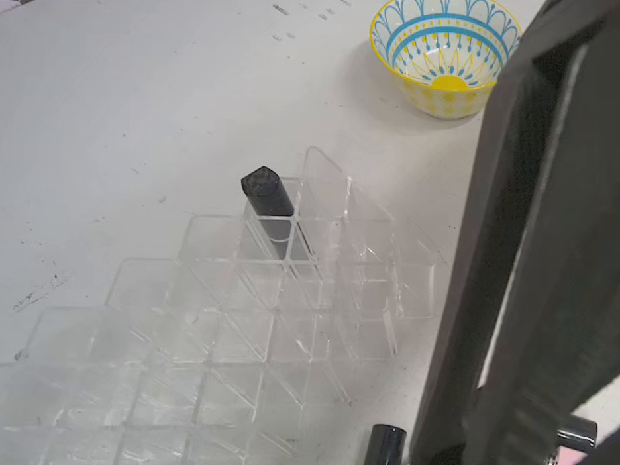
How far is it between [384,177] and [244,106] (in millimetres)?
145

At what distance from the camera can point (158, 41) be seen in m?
0.517

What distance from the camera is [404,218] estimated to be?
0.344 metres

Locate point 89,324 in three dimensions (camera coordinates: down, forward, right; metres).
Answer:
(0.060, 0.350, -0.133)

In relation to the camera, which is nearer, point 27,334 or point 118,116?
point 27,334

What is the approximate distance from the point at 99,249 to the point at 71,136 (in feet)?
0.385

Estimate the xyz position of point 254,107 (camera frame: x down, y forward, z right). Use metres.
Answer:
(-0.099, 0.443, -0.039)

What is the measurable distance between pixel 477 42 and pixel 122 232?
1.053ft

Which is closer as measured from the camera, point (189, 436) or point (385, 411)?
point (385, 411)

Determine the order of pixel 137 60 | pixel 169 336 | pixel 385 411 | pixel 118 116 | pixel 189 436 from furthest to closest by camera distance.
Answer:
pixel 137 60, pixel 118 116, pixel 169 336, pixel 189 436, pixel 385 411

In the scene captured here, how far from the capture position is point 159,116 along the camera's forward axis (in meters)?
0.455

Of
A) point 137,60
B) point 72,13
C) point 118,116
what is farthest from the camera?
point 72,13

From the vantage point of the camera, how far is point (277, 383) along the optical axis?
0.965 feet

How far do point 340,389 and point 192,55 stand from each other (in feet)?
1.129

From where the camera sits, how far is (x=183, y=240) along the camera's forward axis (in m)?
0.375

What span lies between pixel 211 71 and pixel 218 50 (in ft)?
0.091

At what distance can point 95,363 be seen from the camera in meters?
0.326

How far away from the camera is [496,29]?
0.379 metres

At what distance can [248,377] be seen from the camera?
0.991 feet

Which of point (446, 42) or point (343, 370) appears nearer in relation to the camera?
point (343, 370)

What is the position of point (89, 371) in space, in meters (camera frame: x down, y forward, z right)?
(0.084, 0.329, -0.127)

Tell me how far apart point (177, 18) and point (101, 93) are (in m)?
0.110

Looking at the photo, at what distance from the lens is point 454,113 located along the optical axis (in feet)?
1.234
